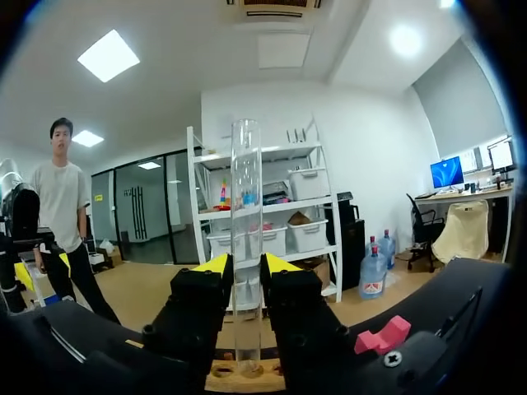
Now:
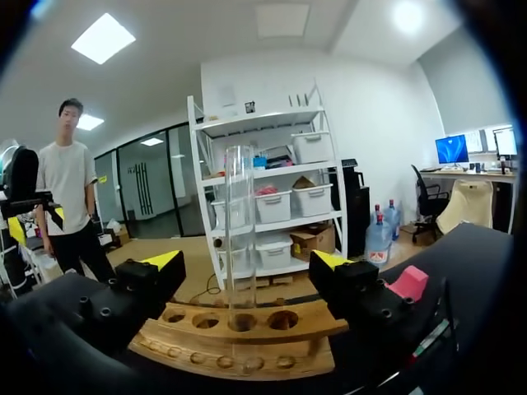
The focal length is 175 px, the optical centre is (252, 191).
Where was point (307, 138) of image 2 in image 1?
[304, 175]
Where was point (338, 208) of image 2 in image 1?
[333, 243]
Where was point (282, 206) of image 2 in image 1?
[277, 242]
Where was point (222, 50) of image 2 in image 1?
[223, 80]
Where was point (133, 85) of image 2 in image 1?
[135, 107]
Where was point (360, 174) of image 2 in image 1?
[355, 207]
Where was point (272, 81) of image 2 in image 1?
[270, 113]
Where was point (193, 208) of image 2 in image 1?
[187, 235]
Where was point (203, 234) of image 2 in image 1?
[197, 263]
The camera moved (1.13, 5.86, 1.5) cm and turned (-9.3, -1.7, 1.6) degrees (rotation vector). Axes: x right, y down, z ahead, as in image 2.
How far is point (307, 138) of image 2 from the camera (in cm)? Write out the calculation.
Match in image 1: (304, 175)
Lens distortion: small
Corrected for the turn = (304, 175) rotated by (9.3, 1.7, -1.6) degrees = (310, 144)
Shift in y = 144 - 138 = 6 px, too small to triangulate
Depth by eye ≈ 124.1 cm
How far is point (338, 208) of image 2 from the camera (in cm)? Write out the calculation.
Match in image 1: (333, 243)
Lens distortion: too large to triangulate
Depth by eye ≈ 135.8 cm
